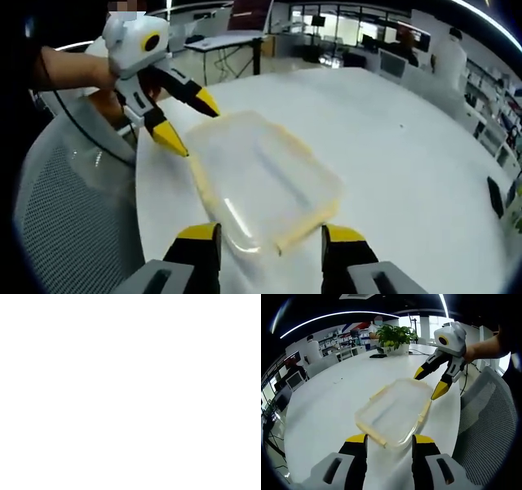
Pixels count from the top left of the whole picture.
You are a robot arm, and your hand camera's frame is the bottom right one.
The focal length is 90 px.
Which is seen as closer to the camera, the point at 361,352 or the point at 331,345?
the point at 361,352

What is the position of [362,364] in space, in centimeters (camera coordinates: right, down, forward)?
(-21.3, -23.9, 62.2)

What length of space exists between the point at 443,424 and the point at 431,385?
0.180 metres

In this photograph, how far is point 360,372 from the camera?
19.26 inches

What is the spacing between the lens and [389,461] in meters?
0.134

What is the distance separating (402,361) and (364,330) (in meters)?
6.361

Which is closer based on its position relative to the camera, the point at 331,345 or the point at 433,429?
the point at 433,429

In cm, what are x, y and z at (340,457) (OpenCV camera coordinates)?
(-4.1, 5.1, 4.8)

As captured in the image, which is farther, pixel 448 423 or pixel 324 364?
pixel 324 364

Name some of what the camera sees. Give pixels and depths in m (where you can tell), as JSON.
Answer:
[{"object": "phone", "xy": [378, 355], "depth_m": 0.754}, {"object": "table", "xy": [322, 412], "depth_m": 0.248}, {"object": "potted plant", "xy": [395, 338], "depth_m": 0.642}, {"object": "food container", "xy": [394, 412]}, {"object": "mesh chair", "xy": [487, 416]}]

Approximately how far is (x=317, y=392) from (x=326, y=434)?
33.5cm

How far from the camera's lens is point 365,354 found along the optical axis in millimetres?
953

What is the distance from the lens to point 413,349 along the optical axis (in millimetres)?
1004

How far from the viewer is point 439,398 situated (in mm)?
261

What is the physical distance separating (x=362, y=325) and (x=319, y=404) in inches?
266.69

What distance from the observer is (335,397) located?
1.031 ft

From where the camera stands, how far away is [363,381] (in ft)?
1.297

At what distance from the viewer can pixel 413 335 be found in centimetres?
61.6
